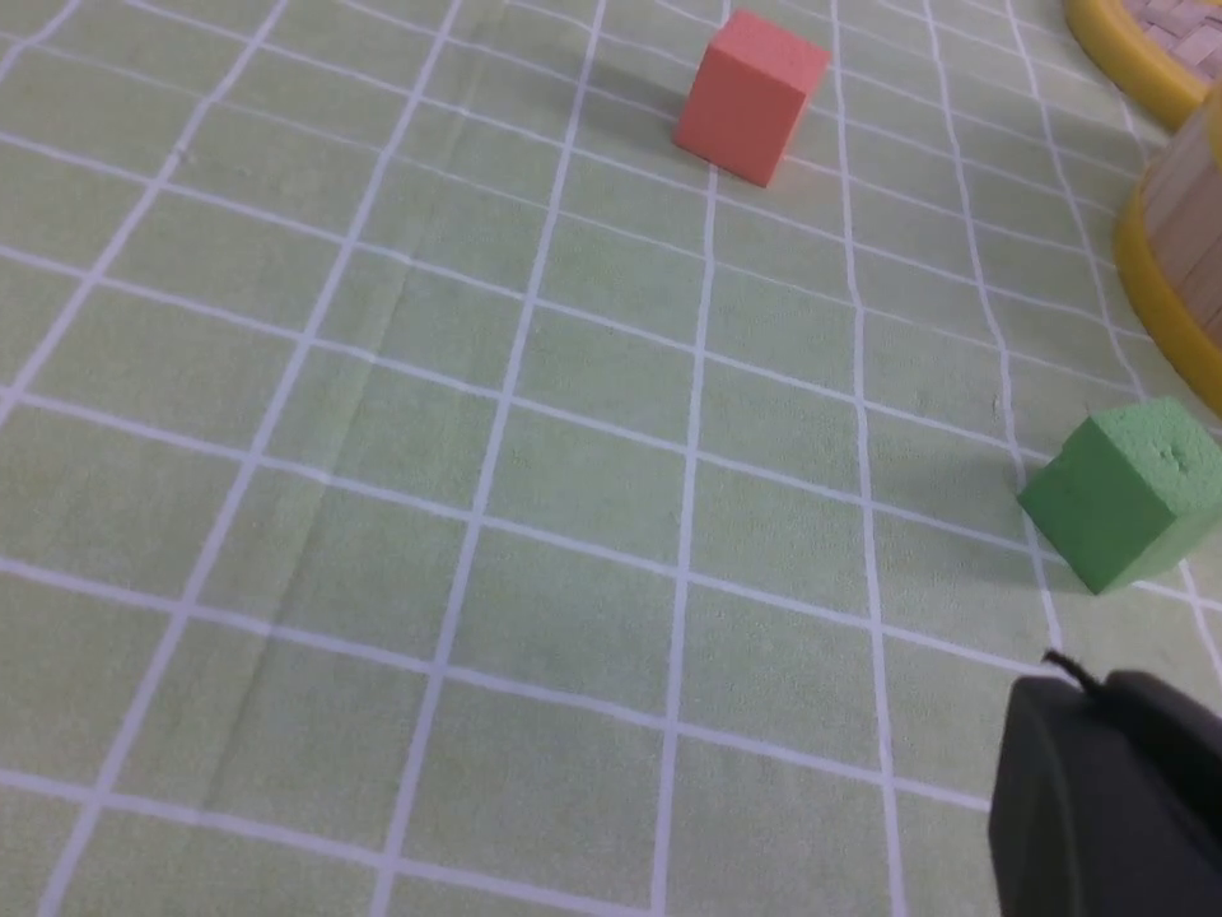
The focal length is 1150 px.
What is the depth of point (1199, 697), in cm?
28.7
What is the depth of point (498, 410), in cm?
27.7
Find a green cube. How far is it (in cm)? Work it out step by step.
Position in the image: (1139, 485)
Endpoints: (1060, 553), (1203, 429)
Apparent span = √((1203 − 1060)² + (553 − 429)²) = 189 px
Real span ≈ 4.9 cm
Depth = focal length × real span ÷ apparent span = 1150 × 4.9 ÷ 189 = 29.8 cm
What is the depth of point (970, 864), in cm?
23.4
